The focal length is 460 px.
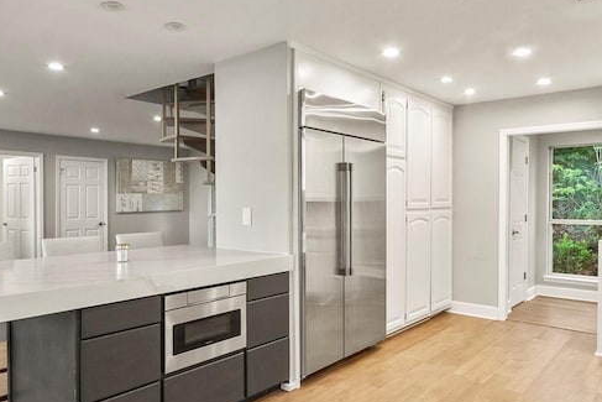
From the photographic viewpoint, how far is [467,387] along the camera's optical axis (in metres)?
3.31

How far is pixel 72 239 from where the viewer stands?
3.68 metres

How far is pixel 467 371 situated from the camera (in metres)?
3.61

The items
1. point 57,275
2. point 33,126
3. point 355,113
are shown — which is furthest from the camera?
point 33,126

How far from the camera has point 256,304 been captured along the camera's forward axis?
2.94 m

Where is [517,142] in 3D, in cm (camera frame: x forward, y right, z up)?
(560, 251, 68)

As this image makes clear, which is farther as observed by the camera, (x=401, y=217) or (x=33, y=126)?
(x=33, y=126)

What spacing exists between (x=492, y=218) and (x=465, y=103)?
1.31m

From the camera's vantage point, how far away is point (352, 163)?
11.7ft

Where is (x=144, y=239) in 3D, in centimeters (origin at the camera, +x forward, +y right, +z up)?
(412, -143, -35)

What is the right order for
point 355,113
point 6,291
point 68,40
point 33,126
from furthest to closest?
point 33,126 → point 355,113 → point 68,40 → point 6,291

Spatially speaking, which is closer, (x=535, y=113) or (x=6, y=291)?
(x=6, y=291)

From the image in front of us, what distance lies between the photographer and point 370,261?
12.6 feet

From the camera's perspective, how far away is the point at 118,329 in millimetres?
2186

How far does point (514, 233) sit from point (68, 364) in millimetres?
5022

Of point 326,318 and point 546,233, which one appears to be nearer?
point 326,318

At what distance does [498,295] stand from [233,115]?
3.49 m

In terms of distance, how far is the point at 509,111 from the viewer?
512 cm

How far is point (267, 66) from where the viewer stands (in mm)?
3248

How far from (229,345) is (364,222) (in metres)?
1.52

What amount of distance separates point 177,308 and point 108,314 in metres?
0.40

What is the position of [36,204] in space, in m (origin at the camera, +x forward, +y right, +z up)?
(7.04, -4.19, -0.06)

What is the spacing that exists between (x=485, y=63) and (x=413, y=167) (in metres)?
1.21
